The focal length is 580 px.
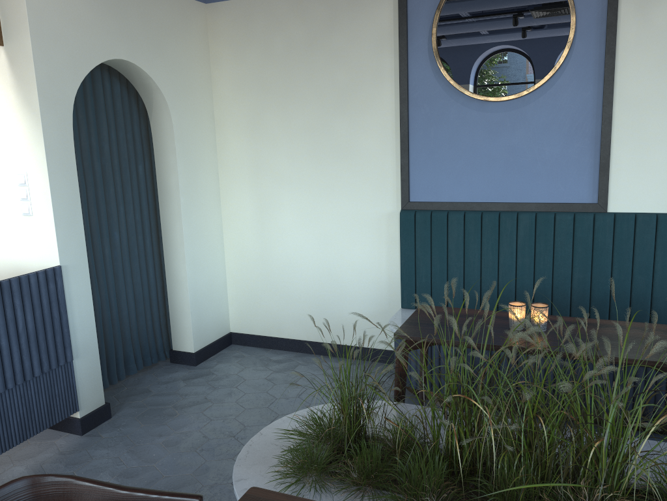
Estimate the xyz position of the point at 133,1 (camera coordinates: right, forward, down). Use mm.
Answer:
(-1265, 3648, -1569)

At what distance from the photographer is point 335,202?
167 inches

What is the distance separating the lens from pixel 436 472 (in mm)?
1828

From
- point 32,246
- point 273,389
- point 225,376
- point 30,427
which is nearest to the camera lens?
point 30,427

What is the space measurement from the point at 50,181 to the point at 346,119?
1960mm

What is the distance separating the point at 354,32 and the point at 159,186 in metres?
1.76

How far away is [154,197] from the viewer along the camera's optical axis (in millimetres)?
4310

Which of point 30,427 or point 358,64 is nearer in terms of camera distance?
point 30,427

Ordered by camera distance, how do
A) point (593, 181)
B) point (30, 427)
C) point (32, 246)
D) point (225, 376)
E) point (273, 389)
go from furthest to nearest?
point (225, 376), point (273, 389), point (593, 181), point (32, 246), point (30, 427)

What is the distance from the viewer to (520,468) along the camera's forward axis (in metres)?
1.83

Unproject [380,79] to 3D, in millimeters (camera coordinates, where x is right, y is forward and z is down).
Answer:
(317, 3928, -1163)

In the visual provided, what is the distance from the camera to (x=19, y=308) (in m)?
2.97

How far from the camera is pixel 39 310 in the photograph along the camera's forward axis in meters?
3.08

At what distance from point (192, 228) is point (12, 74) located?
1.59m

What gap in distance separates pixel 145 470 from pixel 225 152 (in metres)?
2.44

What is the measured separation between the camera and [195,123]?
428cm

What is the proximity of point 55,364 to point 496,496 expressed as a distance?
2.47 metres

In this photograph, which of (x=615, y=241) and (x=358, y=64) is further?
(x=358, y=64)

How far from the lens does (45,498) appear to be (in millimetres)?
1588

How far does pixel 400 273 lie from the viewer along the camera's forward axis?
4137 mm

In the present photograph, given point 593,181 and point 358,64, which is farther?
point 358,64

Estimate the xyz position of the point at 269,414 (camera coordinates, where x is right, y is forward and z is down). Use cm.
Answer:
(-39, 356, 101)

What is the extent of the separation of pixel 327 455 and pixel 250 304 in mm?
2767
